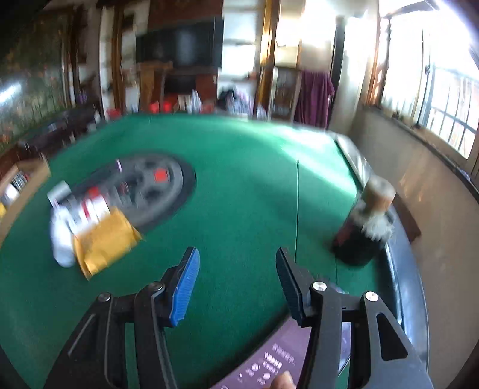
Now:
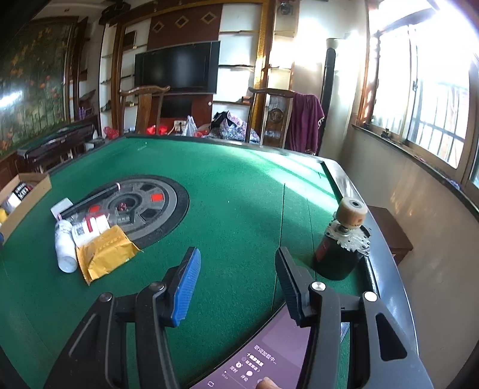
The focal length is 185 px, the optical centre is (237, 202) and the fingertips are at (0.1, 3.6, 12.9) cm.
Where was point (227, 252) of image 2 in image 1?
[238, 237]
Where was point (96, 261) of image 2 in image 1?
[94, 252]
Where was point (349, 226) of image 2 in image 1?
[376, 211]
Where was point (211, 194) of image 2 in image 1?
[219, 172]
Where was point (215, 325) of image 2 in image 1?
[227, 319]
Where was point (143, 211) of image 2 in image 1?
[146, 193]
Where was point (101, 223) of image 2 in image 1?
[100, 209]
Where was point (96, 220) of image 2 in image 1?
[94, 206]
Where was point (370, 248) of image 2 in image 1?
[393, 234]
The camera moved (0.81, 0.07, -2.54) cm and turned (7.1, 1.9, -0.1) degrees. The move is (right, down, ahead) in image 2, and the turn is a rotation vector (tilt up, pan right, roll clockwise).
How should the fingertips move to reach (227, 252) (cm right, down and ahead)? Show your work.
Match in image 1: (238, 237)
Lens distortion: small
Corrected for the turn = (238, 237) rotated by (-7.1, -1.9, 0.1) degrees = (232, 261)
Disparity in y = 261 - 252 = 9 px, too small to triangulate
Depth ≈ 22.0 cm
Right of the camera ≈ -1.3 cm
Down from the camera ≈ 6.2 cm
Offset = (right, down, depth) - fingertips = (-1.3, 6.2, 22.0) - (0.1, 3.6, 12.9) = (-1.4, 2.6, 9.1) cm
Would closing now pinch that exact spot? no
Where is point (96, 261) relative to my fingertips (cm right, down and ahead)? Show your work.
Match in image 1: (94, 252)
Lens distortion: too large to triangulate
Depth ≈ 15.0 cm
Right of the camera ≈ -15.5 cm
Down from the camera ≈ 6.5 cm
Offset = (right, down, depth) - fingertips = (-15.5, 6.5, 15.0) - (0.1, 3.6, 12.9) = (-15.6, 2.9, 2.1) cm
Would closing now pinch that exact spot? no
